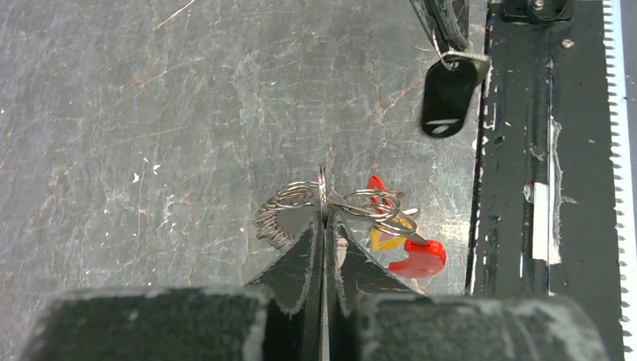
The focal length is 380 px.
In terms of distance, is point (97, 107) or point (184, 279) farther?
point (97, 107)

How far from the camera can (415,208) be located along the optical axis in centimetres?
34.9

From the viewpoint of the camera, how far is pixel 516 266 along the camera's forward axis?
318 millimetres

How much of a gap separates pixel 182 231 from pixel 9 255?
19.8cm

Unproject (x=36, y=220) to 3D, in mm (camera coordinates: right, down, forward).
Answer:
(-310, 43, 425)

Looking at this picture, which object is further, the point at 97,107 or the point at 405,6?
the point at 97,107

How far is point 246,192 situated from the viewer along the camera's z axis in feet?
1.278

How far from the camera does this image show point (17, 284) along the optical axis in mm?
401

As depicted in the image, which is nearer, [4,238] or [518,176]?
[518,176]

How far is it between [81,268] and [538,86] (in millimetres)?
498

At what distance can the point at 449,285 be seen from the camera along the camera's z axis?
324mm

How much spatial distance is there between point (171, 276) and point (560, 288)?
0.347 meters

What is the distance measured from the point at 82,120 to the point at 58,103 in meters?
0.052

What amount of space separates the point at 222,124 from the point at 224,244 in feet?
0.443

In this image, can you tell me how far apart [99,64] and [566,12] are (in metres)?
0.556

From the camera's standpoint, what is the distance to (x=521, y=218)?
13.01 inches

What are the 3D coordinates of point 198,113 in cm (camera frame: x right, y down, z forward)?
(-13.6, -7.6, 43.4)

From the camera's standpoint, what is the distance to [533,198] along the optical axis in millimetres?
334

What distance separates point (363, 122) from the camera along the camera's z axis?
15.45 inches

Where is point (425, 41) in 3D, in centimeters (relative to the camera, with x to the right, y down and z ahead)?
(11.9, -15.4, 41.3)

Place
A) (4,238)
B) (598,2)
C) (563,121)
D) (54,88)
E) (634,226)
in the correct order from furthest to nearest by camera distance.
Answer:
(54,88) > (4,238) > (598,2) > (563,121) > (634,226)

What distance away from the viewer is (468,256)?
0.331 meters

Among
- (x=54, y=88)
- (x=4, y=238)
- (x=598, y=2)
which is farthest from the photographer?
(x=54, y=88)
